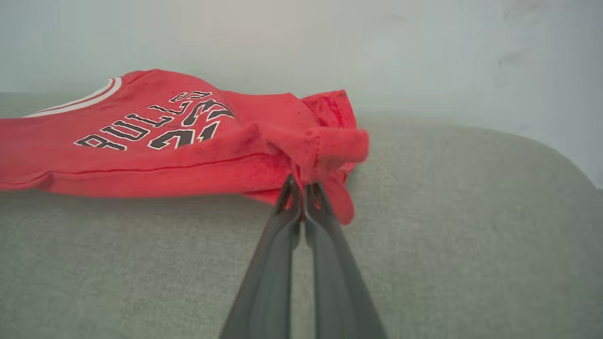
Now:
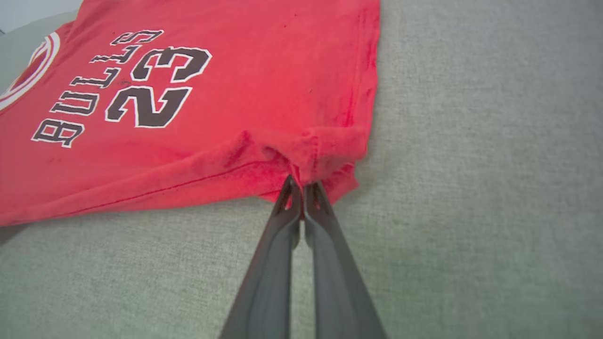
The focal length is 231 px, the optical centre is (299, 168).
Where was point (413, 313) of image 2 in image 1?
out of view
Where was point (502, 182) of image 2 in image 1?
out of view
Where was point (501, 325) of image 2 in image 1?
out of view
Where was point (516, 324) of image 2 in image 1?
out of view
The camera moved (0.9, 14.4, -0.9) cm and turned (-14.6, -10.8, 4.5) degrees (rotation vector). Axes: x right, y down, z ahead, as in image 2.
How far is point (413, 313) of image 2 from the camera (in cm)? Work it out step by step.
Match in image 1: out of view, so can't triangulate
Depth by eye ≈ 11.0 cm
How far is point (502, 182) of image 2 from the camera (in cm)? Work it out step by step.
Match in image 1: out of view, so can't triangulate
Depth by eye ≈ 12.4 cm
